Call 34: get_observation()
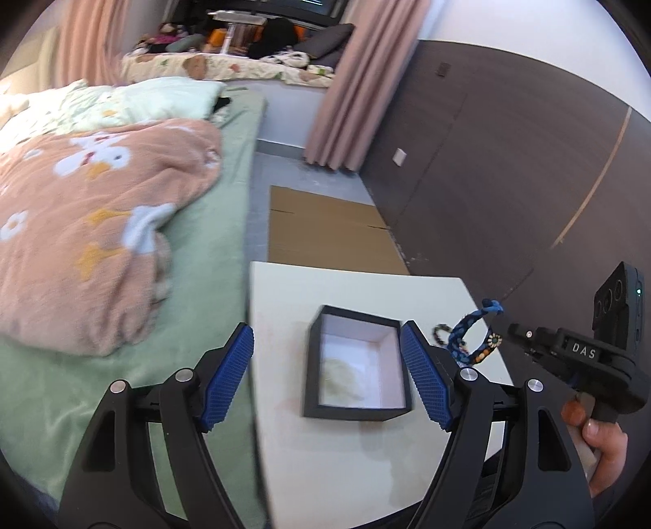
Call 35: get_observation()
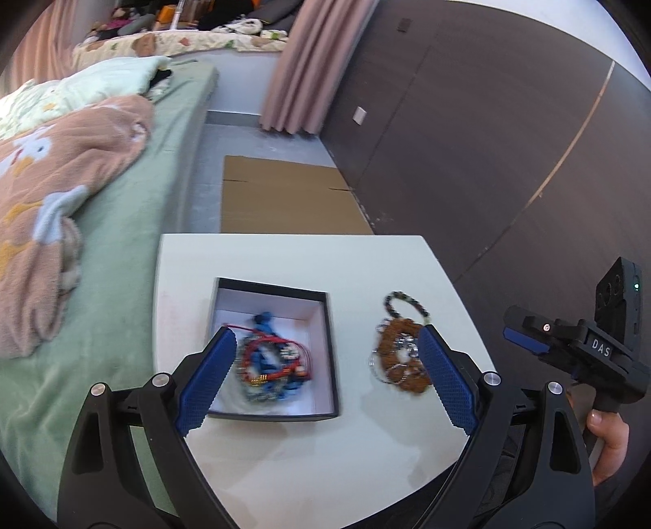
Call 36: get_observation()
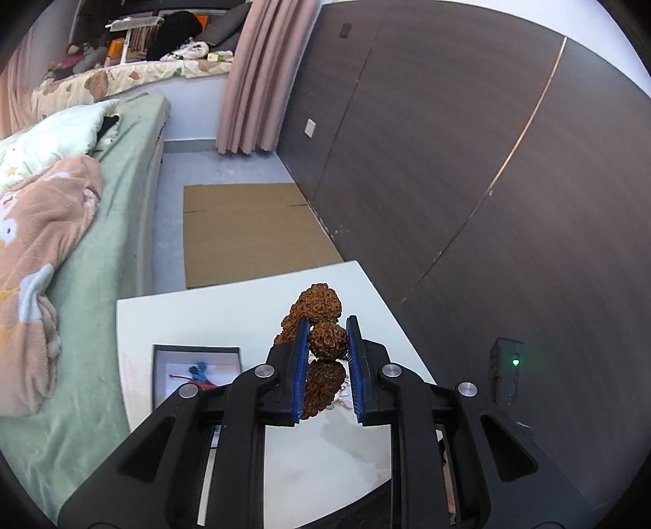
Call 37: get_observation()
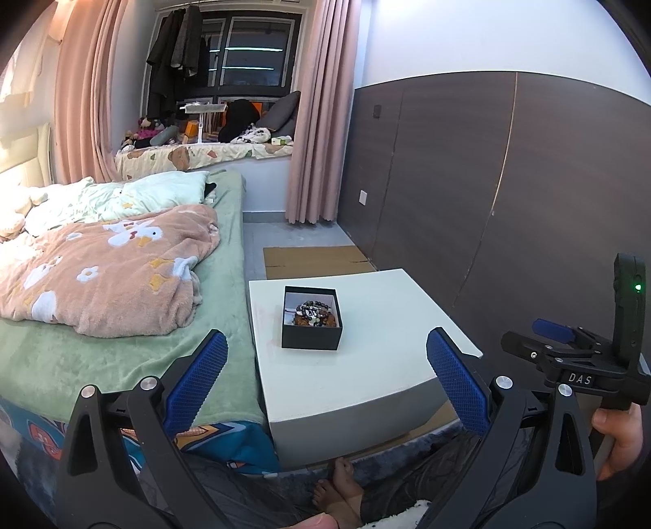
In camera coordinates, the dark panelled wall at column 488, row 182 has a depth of 76 cm.
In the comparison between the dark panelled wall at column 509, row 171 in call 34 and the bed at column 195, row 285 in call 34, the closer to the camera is the bed.
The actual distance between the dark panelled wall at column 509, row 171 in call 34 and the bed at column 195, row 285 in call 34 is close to 101 cm.
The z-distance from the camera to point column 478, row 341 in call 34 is 40 cm.
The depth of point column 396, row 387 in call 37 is 38 cm.
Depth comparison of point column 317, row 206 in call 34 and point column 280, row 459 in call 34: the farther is point column 317, row 206 in call 34.
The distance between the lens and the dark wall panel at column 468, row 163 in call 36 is 59 cm.
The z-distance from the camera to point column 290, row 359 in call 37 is 42 cm.
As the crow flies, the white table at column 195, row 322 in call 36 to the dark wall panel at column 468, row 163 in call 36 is 74 cm.
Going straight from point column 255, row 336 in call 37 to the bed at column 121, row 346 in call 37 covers 28 cm.
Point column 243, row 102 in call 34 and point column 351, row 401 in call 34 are 124 cm apart.
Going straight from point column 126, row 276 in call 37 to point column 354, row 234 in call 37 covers 164 cm.
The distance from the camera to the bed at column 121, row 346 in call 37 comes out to 34 cm.
